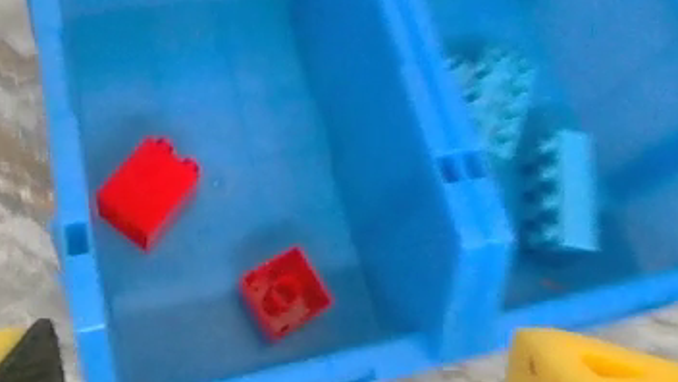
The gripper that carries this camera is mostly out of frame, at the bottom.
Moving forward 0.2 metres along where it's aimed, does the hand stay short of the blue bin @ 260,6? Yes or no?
yes
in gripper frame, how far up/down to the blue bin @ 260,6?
0.076 metres down
